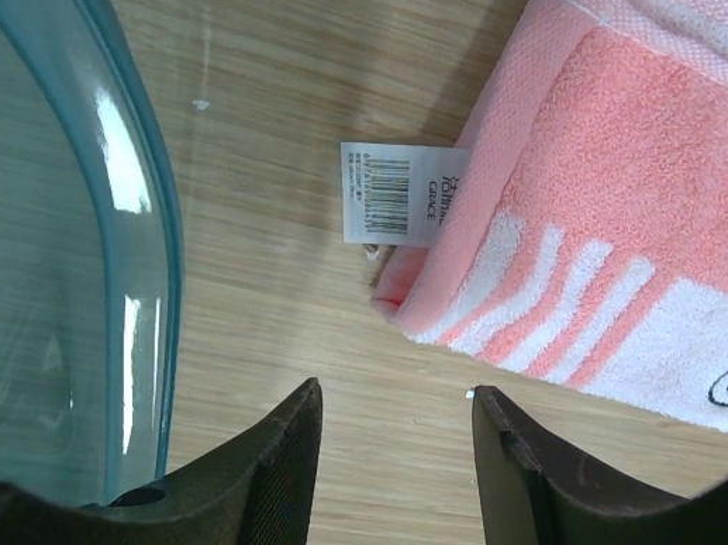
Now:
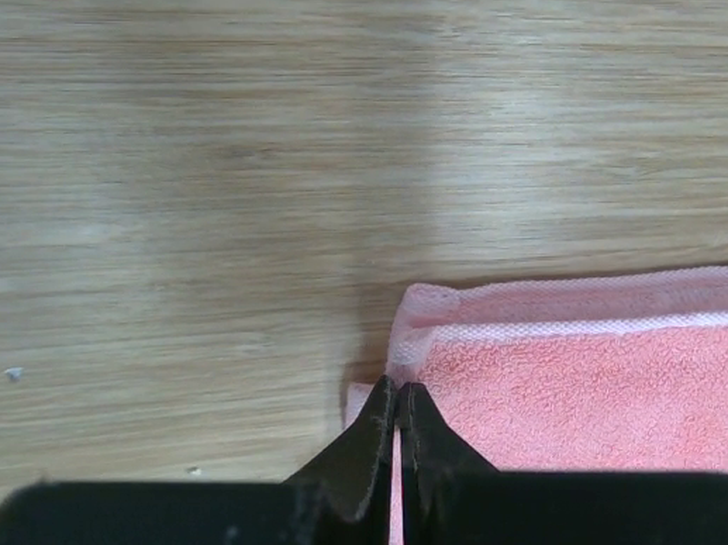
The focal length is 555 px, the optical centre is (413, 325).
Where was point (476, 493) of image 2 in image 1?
on the gripper
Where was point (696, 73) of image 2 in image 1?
out of view
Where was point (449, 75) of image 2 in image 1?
out of view
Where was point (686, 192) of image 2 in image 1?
out of view
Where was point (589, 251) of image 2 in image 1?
out of view
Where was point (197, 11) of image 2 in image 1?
out of view
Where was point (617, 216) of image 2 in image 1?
out of view
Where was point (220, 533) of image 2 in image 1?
on the gripper
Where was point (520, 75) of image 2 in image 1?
out of view
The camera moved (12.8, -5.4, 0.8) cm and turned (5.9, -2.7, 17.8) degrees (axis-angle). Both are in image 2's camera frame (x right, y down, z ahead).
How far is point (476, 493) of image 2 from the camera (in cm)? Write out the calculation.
Same point in image 1: it moves with the camera, so can't triangulate
Estimated depth: about 3.4 cm
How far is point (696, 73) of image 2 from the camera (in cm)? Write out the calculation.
Same point in image 1: out of view, so can't triangulate
Estimated depth: about 14.4 cm
